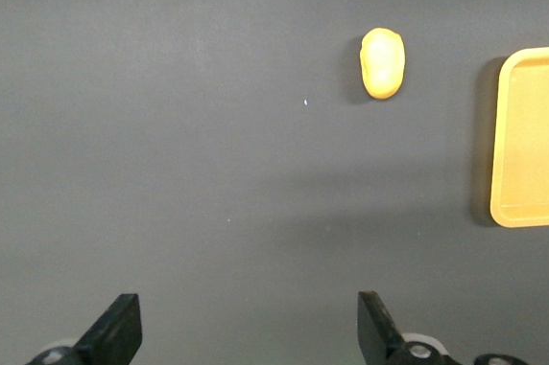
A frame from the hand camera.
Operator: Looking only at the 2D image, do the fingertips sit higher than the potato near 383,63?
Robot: no
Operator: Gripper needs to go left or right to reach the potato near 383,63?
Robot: right
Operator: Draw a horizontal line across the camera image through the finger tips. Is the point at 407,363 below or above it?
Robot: below
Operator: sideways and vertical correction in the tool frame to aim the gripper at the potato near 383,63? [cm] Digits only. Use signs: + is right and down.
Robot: 15.7, -18.4
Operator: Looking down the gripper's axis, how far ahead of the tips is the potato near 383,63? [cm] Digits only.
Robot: 35.1
